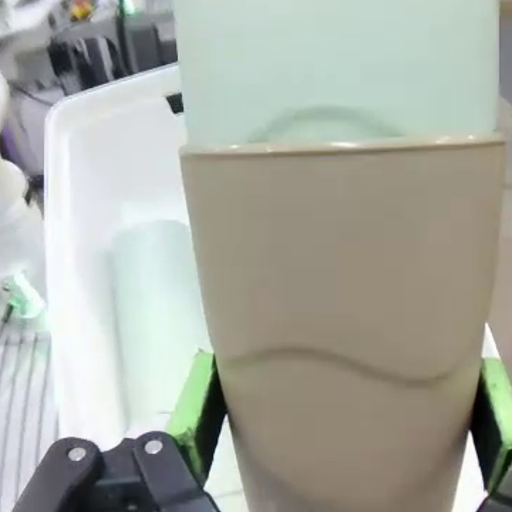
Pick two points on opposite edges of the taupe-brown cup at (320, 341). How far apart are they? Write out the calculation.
True size ≈ 6.1 cm
Edge pixels: (214, 344), (481, 337)
Size in the image = sqrt((481 - 214)^2 + (344 - 337)^2) = 267 px
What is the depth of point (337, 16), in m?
0.080
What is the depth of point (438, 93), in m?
0.088
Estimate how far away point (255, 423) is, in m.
0.114
